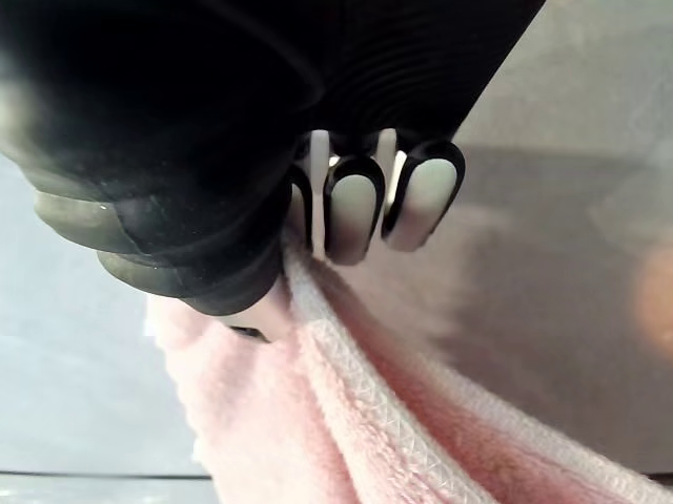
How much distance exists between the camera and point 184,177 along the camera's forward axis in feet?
0.15

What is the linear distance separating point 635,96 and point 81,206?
0.530 feet

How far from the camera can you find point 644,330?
0.14 m

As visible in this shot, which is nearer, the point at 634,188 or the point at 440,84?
the point at 440,84

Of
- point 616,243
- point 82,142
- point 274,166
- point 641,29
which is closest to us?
point 82,142

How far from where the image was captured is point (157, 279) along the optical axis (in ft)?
0.20

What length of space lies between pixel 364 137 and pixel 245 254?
39mm

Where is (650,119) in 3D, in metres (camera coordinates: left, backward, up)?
(-0.112, -0.106, 0.050)

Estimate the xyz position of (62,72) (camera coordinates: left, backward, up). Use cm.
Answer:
(2.8, -3.2, 2.0)

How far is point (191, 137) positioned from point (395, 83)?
0.04 m

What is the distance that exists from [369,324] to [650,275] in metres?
0.13

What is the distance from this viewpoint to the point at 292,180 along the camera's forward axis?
73mm

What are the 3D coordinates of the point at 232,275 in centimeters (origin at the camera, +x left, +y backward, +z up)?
(1.9, -6.3, -0.3)

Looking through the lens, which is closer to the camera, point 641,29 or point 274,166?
point 274,166

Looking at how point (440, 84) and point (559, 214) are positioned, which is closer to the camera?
point (440, 84)

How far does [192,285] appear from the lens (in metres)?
0.06

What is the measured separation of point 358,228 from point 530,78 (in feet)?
0.28

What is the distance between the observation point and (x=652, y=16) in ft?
0.31

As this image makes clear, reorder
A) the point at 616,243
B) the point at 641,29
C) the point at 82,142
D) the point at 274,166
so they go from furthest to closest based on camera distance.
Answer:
1. the point at 616,243
2. the point at 641,29
3. the point at 274,166
4. the point at 82,142

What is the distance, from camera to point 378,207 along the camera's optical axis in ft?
0.26

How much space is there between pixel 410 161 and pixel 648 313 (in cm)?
13.9

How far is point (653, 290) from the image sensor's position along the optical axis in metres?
0.13

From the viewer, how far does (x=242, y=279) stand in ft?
0.21
